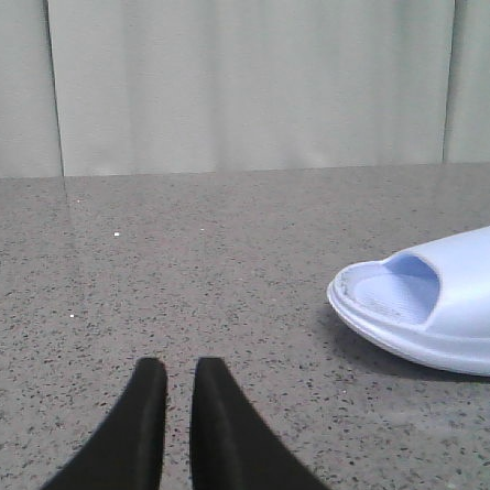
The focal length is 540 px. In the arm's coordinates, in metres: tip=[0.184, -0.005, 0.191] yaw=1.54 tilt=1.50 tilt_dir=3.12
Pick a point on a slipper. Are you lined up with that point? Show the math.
Slipper: pixel (449, 308)
Where the gripper would land if it went straight down: below the picture
Gap right in the picture ≈ 0.123 m
Gap up in the picture ≈ 0.126 m
Picture right, in the arm's axes = (cos(yaw), sin(yaw)) = (cos(1.54), sin(1.54)) = (0.031, 1.000)
Picture up, in the arm's axes = (-sin(yaw), cos(yaw)) = (-1.000, 0.031)
Move = gap right × picture right + gap up × picture up = 0.123 × (0.031, 1.000) + 0.126 × (-1.000, 0.031) = (-0.122, 0.127) m
New position = tip + move = (0.184, -0.005) + (-0.122, 0.127) = (0.062, 0.122) m
Distance to move = √((-0.122)² + 0.127²) = 0.176 m
Lined up (within 0.02 m)? 0.176 ≥ 0.02, so no
